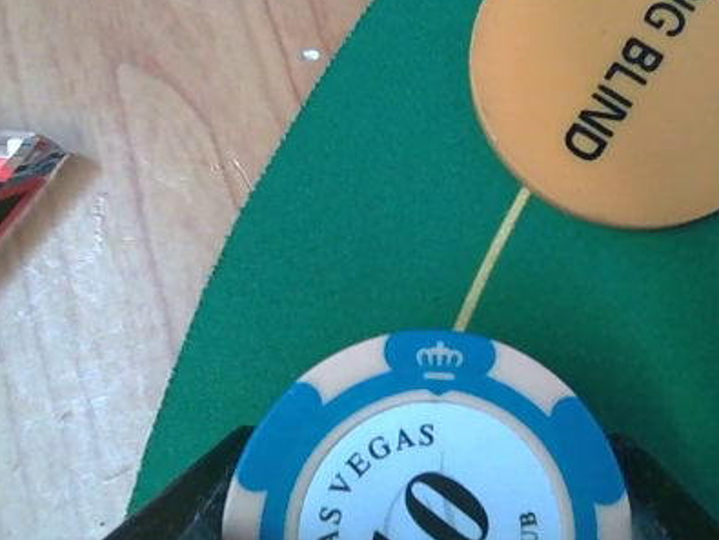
real distance the point at (532, 68) to the blue-and-white chip at (428, 504) = 63mm.
measured depth of the blue-and-white chip at (428, 504) = 70mm.
the point at (119, 315) camera depth = 109mm.
